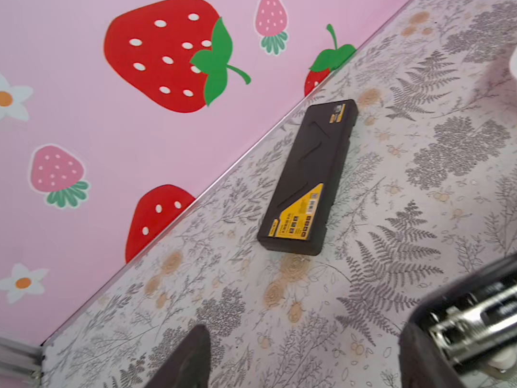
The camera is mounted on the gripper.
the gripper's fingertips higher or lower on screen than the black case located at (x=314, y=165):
lower
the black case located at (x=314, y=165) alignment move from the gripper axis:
right by 0.7 in, down by 5.2 in
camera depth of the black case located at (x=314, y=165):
18.4 in
